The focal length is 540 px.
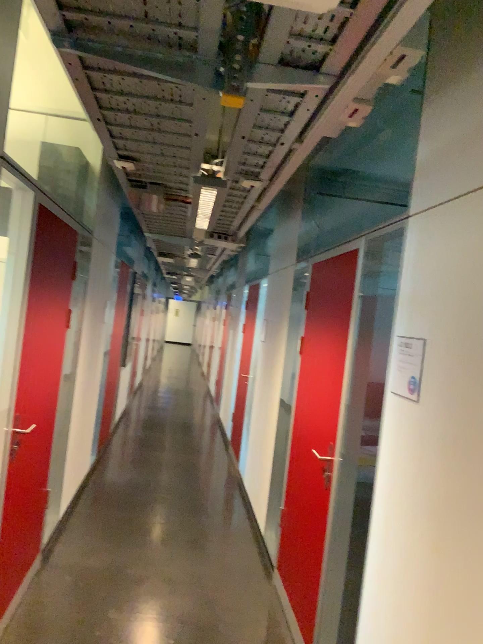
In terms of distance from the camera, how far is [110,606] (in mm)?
2969

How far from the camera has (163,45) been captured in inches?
50.6

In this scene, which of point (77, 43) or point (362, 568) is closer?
point (77, 43)

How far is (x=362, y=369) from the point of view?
2.50 m

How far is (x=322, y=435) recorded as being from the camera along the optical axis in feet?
8.97

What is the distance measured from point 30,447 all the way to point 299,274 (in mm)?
2174

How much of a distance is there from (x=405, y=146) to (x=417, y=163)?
2.35 metres

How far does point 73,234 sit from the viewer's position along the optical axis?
2.93 m

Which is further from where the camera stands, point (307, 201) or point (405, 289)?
point (307, 201)

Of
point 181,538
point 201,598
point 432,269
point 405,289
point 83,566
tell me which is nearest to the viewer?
point 432,269

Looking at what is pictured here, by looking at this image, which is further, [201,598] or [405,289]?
[201,598]

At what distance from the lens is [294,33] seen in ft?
3.90

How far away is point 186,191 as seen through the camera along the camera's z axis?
115 inches

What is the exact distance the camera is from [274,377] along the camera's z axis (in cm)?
416

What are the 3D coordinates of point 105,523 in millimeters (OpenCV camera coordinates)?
(-1017, 1571, 4039)

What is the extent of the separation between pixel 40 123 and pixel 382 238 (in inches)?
101

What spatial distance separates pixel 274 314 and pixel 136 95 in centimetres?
289

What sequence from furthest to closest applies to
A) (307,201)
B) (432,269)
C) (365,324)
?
(307,201)
(365,324)
(432,269)

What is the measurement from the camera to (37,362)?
289cm

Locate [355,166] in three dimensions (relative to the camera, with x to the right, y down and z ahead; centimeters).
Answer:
(89, -116, 417)

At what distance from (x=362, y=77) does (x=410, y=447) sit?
1.14 m

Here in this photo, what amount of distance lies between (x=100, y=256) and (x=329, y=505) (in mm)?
2758

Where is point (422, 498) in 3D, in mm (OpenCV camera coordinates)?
(552, 555, 1623)
